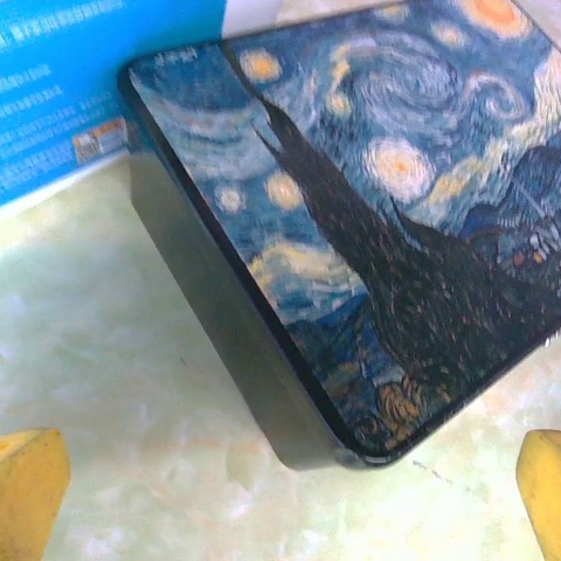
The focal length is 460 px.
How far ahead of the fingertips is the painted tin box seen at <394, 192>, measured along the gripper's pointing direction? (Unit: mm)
113 mm.
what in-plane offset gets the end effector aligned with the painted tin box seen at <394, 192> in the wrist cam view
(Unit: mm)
Roughly 41 mm right and 12 mm up.
